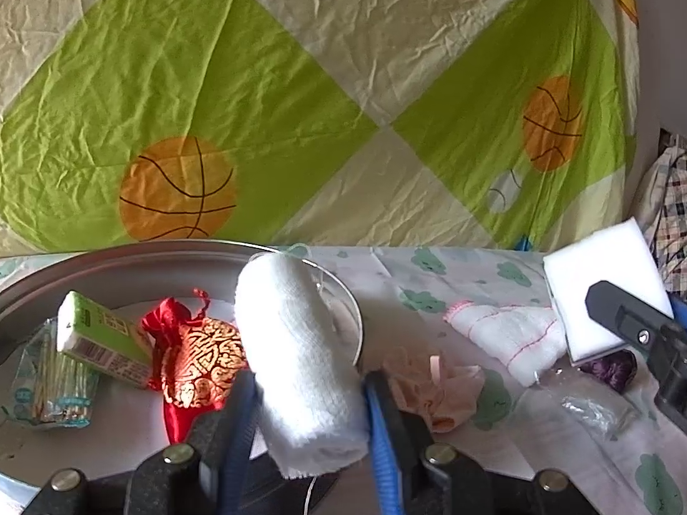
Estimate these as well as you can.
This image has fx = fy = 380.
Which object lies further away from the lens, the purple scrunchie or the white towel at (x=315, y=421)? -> The purple scrunchie is deeper.
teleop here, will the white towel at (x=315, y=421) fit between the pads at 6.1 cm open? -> Yes.
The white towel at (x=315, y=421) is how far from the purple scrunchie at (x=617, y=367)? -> They're about 29.2 cm apart.
